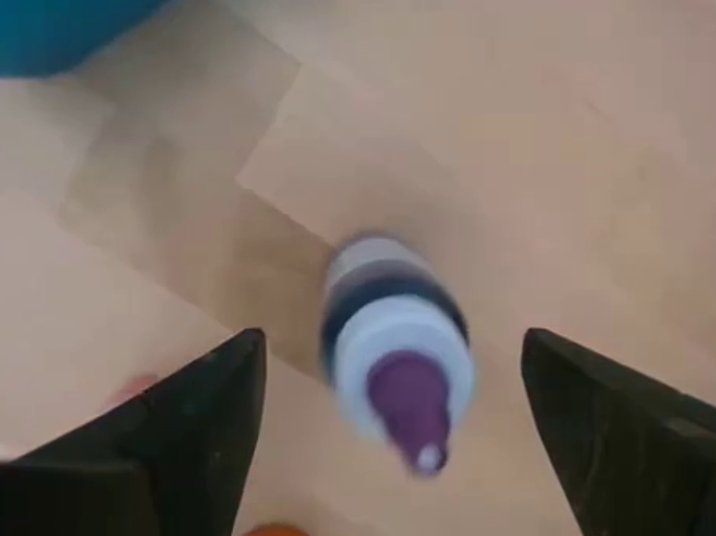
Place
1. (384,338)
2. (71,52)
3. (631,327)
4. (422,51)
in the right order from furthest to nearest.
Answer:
1. (631,327)
2. (422,51)
3. (71,52)
4. (384,338)

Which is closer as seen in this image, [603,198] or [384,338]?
[384,338]

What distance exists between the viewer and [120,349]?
0.194 meters

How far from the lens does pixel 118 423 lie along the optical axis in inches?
2.46

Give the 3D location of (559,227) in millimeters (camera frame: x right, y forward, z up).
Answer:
(74, 186, 15)

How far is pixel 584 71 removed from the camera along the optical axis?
6.89 inches

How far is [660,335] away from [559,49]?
0.114 m

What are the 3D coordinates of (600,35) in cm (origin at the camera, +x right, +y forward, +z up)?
(8.3, 17.3, 8.0)

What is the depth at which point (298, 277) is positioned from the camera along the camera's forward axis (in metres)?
0.189

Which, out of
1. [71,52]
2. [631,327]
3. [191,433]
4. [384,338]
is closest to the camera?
[191,433]

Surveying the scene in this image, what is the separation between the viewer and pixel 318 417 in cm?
20.1

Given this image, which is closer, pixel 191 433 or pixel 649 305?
pixel 191 433

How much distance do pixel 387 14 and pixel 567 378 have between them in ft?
0.446

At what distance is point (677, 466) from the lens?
0.062 meters

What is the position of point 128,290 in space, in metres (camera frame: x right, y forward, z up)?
(-0.086, 0.189, -0.008)

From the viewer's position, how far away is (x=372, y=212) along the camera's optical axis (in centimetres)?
18.4

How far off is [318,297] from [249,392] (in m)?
0.110

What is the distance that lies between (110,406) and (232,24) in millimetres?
150

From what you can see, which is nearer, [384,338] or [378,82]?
[384,338]

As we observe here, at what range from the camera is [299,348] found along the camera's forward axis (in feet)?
0.640

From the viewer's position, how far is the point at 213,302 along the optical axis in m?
0.191

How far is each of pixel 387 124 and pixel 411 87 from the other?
0.015 m

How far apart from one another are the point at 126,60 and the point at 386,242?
108 millimetres
